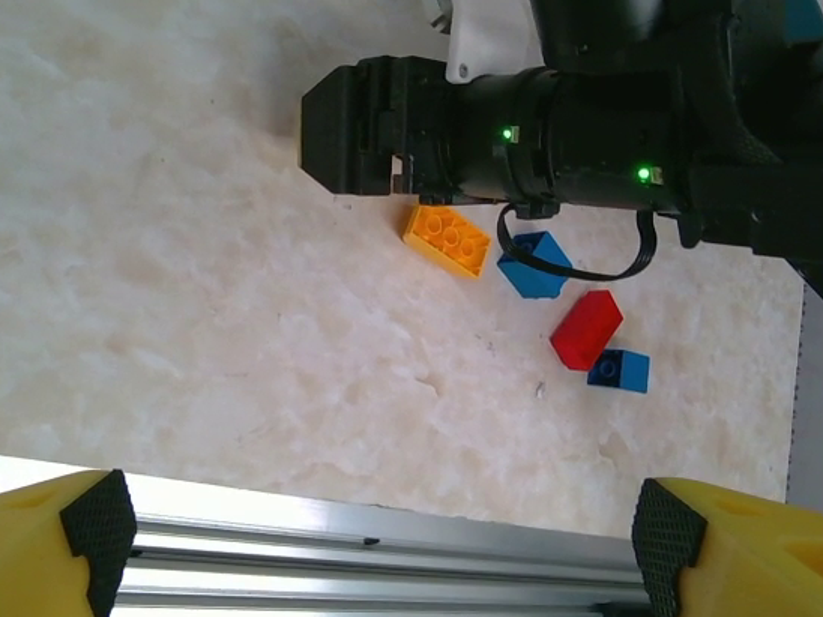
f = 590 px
How far is the red brick at pixel (586, 328) from where the fingertips are? (in mm) A rough figure will do.
approximately 402 millimeters
State whether the small blue brick at pixel (616, 370) appears left or right of the gripper.
right
find the forward offset of the small blue brick at pixel (616, 370) from the fingertips along the gripper's pointing direction
(in mm) A rough figure will do.
approximately 332 millimeters
